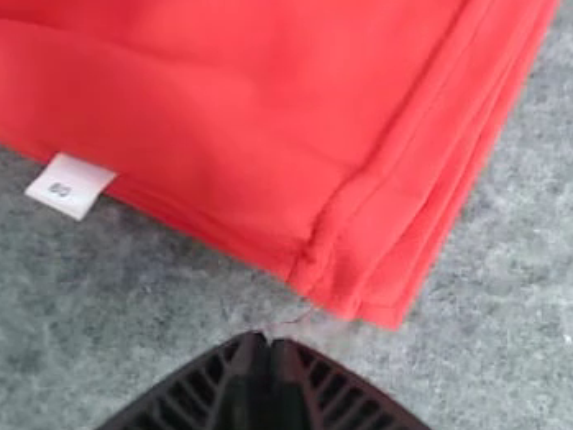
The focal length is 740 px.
**Question:** What distance is the point at (343, 84) from the camera at in centimetres?
**Answer:** About 20.2 centimeters.

**Question:** Estimate the distance that separates the point at (122, 114) and the point at (380, 376). Use centimetres.
**Answer:** About 9.7 centimeters.

**Question:** How far off is the point at (275, 176) from the point at (312, 140) in centimetres?
**Answer:** About 1.5 centimeters.

**Question:** depth of the point at (275, 176)
Use centimetres.
**Answer:** About 19.2 centimeters.

**Question:** depth of the point at (312, 140)
Use centimetres.
**Answer:** About 19.7 centimeters.

**Question:** Distance of the point at (363, 319) from the lens in centimetres?
**Answer:** About 19.6 centimeters.

**Question:** Let me know whether the point at (380, 376) is farther from the camera than 44 centimeters.
**Answer:** No.

**Question:** For this image, determine the depth of the point at (122, 114). Use centimetres.
**Answer:** About 20.1 centimeters.

